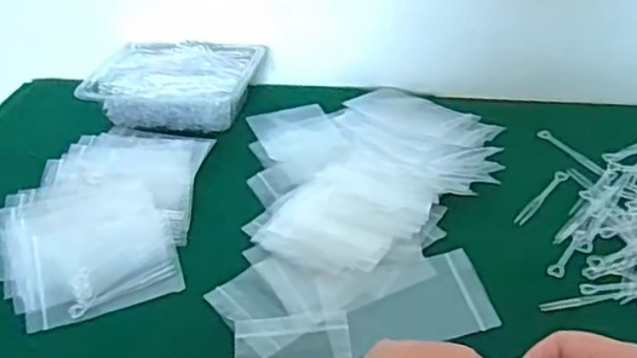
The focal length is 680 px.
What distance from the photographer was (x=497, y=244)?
0.555 meters

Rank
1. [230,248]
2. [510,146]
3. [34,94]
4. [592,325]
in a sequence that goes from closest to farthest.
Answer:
[592,325] < [230,248] < [510,146] < [34,94]

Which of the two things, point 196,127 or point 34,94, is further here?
point 34,94

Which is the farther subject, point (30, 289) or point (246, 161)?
point (246, 161)

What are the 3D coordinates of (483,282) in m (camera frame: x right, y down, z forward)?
(0.126, 0.079, 0.520)

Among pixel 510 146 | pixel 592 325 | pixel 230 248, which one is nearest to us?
pixel 592 325

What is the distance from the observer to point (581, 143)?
651 millimetres

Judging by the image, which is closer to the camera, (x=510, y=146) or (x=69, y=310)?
(x=69, y=310)

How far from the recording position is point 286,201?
1.938 feet

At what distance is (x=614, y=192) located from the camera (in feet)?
1.914

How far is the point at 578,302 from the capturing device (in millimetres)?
499

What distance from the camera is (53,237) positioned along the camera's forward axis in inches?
21.77

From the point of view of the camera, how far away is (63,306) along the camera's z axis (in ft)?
1.725

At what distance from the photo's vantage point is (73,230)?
55.9 centimetres

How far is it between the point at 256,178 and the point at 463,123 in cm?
21.3

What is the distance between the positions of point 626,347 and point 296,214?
10.88 inches

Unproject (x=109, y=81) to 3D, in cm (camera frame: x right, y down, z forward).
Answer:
(-21.9, -10.2, 71.7)

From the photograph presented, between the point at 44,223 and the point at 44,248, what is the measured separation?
0.024 metres

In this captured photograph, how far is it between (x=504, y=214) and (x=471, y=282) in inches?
3.51

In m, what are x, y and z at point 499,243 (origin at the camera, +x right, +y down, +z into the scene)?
(0.147, 0.053, 0.555)

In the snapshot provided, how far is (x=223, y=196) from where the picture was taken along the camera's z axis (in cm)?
61.5

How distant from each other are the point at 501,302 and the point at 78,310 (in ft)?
1.055

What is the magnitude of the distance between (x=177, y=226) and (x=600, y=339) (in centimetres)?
34.8
